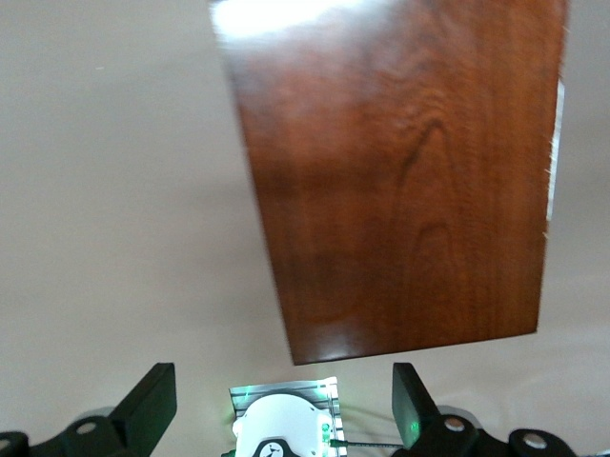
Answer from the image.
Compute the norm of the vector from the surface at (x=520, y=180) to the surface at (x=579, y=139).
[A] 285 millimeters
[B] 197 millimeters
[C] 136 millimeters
[A]
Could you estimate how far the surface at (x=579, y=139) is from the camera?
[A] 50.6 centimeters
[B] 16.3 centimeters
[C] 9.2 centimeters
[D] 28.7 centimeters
[A]
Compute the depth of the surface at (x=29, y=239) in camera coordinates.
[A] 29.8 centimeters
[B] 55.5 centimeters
[B]
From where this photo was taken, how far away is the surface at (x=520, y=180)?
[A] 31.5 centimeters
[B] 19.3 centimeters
[A]
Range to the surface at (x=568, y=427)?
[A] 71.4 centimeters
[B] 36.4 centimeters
[A]
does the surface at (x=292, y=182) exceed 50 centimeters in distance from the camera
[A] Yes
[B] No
[B]
